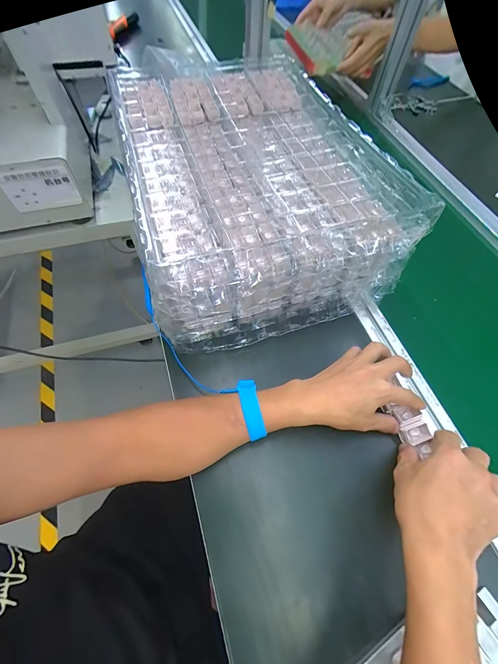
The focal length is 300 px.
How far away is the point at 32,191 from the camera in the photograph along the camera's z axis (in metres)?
0.557

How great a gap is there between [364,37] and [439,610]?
1.012 m

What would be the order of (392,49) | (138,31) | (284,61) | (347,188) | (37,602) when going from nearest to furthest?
(37,602), (347,188), (284,61), (392,49), (138,31)

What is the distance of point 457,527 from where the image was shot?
245 mm

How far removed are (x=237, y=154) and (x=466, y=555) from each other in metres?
0.539

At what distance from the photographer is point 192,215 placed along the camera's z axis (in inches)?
15.11

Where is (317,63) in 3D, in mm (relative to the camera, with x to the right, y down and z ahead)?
(167, -651, 719)

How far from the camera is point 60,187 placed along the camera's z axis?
0.571 m

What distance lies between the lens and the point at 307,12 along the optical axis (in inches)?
31.26

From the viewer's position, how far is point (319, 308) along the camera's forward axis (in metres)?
0.434

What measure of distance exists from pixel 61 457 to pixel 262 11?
0.779 meters

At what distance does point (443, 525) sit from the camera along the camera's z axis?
246 mm

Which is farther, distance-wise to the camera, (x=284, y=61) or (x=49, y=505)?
(x=284, y=61)

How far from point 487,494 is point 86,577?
0.397 meters

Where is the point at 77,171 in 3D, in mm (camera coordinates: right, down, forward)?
(-401, -376, 692)

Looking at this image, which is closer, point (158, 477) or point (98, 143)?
point (158, 477)

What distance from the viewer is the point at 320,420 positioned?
1.088 feet

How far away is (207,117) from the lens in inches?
19.55

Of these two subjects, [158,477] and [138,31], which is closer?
[158,477]

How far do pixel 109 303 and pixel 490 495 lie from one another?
4.979ft

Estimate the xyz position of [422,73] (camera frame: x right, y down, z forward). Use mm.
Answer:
(530, -788, 902)

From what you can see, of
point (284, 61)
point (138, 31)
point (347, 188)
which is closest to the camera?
point (347, 188)

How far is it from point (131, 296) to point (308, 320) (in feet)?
3.948
